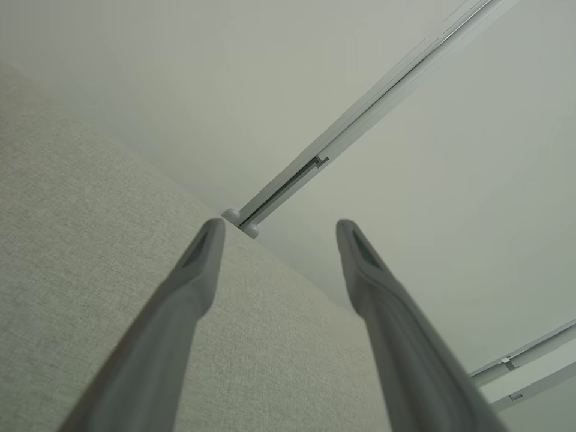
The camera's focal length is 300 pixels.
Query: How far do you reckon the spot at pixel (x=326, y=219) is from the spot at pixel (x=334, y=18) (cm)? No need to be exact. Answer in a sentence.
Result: Measured point to point, the spot at pixel (x=326, y=219) and the spot at pixel (x=334, y=18) are 46 cm apart.
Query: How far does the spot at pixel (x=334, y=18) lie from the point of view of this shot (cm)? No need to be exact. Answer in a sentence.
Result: The photo places the spot at pixel (x=334, y=18) at a depth of 56 cm.
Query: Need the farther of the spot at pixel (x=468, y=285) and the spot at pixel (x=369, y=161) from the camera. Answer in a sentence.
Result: Between the spot at pixel (x=468, y=285) and the spot at pixel (x=369, y=161), the one lying at greater depth is the spot at pixel (x=468, y=285).
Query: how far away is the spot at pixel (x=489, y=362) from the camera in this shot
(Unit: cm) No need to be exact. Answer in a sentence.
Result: The spot at pixel (x=489, y=362) has a depth from the camera of 112 cm.
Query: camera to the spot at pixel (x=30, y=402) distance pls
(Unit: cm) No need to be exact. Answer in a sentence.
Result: The camera is separated from the spot at pixel (x=30, y=402) by 15 cm.
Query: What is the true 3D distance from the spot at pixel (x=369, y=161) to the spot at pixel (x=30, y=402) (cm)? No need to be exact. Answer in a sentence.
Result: The distance from the spot at pixel (x=369, y=161) to the spot at pixel (x=30, y=402) is 69 cm.
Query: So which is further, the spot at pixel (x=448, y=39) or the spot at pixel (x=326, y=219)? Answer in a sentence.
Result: Between the spot at pixel (x=448, y=39) and the spot at pixel (x=326, y=219), the greater distance from the camera belongs to the spot at pixel (x=326, y=219).
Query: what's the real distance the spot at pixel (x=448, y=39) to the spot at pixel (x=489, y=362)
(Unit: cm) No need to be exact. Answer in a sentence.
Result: The vector from the spot at pixel (x=448, y=39) to the spot at pixel (x=489, y=362) has a length of 116 cm.
